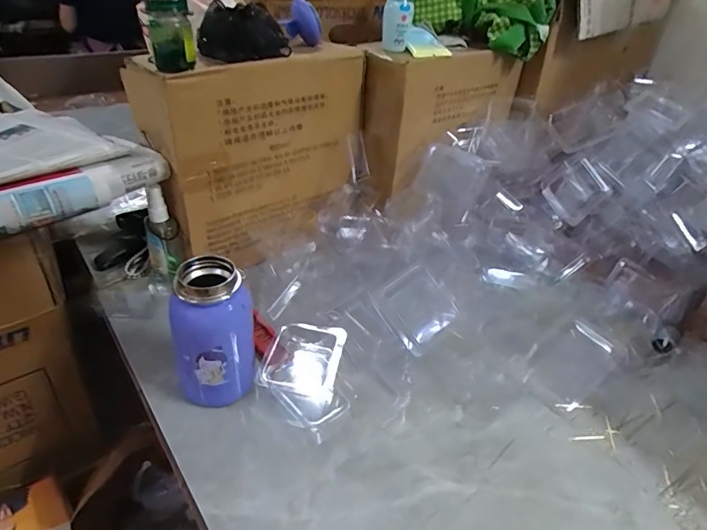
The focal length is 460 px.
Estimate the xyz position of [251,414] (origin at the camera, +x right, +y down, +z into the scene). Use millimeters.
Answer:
(-102, 149, 463)

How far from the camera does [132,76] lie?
520 millimetres

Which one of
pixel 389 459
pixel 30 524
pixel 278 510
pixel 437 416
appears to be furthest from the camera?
pixel 30 524

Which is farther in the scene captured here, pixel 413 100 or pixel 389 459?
pixel 413 100

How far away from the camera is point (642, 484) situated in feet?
1.432

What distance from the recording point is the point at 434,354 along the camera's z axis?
21.89 inches

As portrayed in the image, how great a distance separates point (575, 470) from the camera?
44.4 centimetres

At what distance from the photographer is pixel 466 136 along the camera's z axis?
710 mm

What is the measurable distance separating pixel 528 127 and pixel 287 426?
0.585 meters

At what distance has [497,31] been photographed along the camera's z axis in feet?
2.238

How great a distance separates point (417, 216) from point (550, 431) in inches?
12.97

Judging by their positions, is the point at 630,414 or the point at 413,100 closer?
the point at 630,414

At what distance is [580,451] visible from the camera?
462 mm

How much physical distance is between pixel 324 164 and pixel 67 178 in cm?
32.9

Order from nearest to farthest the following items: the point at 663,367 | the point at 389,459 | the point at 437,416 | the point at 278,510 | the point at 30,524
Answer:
the point at 278,510 → the point at 389,459 → the point at 437,416 → the point at 663,367 → the point at 30,524

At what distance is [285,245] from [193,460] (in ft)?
1.104

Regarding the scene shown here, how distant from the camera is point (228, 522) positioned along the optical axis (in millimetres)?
377

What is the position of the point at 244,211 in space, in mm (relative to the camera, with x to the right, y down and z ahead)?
(-147, -73, 619)

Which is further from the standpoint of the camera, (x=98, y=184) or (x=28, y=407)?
(x=28, y=407)

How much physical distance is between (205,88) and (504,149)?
467 mm

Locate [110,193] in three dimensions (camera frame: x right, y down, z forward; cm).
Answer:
(-27.2, -8.0, 51.1)

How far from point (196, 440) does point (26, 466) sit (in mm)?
440

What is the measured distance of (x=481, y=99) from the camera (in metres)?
0.741
